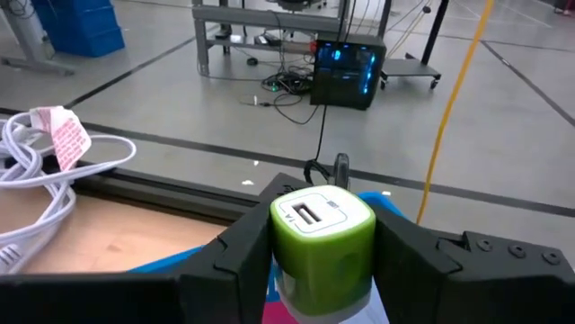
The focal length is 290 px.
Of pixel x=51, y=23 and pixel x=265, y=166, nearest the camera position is pixel x=265, y=166.
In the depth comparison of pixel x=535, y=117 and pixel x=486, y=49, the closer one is pixel x=535, y=117.
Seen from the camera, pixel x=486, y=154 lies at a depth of 1.8m.
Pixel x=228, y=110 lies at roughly 2.1m from the camera.
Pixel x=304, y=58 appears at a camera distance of 2.8m.
